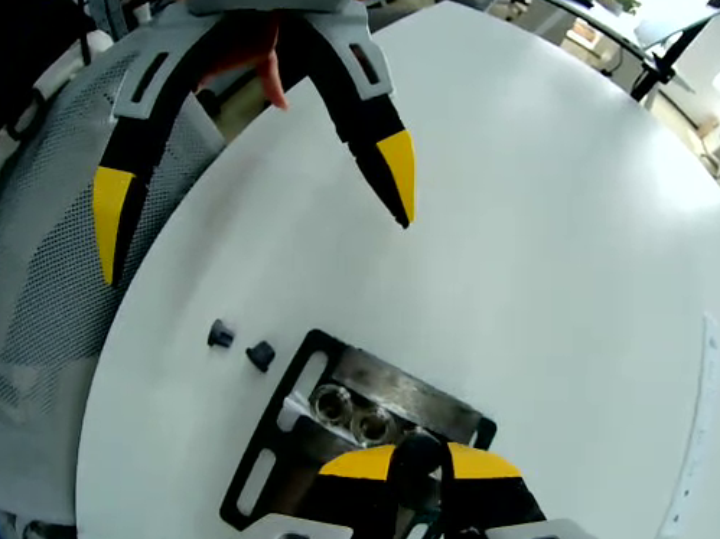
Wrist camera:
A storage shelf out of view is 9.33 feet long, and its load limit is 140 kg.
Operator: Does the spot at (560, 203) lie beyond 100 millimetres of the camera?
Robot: yes
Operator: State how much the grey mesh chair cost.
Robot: Can't tell from the photo.
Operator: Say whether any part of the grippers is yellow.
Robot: Yes, the fingertips are.
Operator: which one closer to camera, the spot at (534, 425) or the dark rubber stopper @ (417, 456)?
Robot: Checking the spot at (534, 425) against the dark rubber stopper @ (417, 456), the one with less depth is the dark rubber stopper @ (417, 456).
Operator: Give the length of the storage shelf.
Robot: The storage shelf is 9.33 feet long.
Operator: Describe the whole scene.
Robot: Two black grippers with yellow tips reach over a white table with a curved edge. One is open near the top, while the other is closed at the bottom, over a dark fixture with round metal-rimmed holes. Two small dark pieces lie on the table, and a grey mesh chair is at the left.
